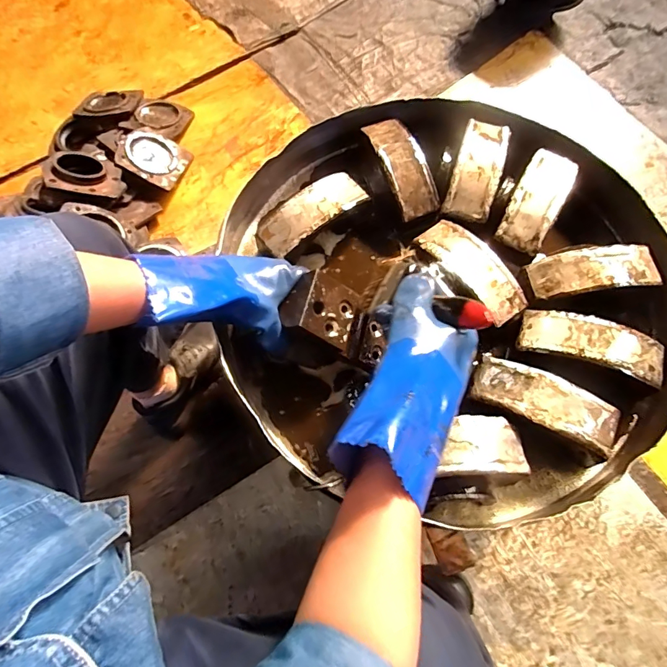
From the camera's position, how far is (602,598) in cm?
72.0

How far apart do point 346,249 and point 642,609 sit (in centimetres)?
76.8

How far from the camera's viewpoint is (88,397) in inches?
18.71

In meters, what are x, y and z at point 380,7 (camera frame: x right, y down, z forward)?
(0.150, -1.029, 1.357)

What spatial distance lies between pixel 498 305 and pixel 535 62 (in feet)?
3.636

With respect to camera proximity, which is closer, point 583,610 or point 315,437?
point 315,437

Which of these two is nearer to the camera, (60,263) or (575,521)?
(60,263)

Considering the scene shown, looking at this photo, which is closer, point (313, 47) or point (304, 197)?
point (304, 197)

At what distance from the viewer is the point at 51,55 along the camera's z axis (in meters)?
1.357

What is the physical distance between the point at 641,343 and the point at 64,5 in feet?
6.327

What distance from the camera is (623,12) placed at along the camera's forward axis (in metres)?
1.347

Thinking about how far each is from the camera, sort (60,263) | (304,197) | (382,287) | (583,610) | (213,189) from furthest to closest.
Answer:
(213,189)
(583,610)
(304,197)
(382,287)
(60,263)

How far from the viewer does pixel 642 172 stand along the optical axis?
110.6 cm

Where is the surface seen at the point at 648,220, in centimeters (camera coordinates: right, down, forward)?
(42.9, -15.4, 58.6)

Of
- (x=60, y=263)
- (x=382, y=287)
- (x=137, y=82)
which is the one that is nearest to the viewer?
(x=60, y=263)

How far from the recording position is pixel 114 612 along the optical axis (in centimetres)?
21.1

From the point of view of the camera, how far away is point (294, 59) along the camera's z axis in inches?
50.75

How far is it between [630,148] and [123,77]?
1426mm

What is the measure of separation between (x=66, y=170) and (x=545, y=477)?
1081mm

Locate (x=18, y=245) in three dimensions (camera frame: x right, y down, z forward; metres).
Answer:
(-0.216, -0.060, 0.294)

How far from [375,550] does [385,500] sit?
0.107 feet

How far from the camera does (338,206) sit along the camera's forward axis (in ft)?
1.873

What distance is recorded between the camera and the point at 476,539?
29.38 inches
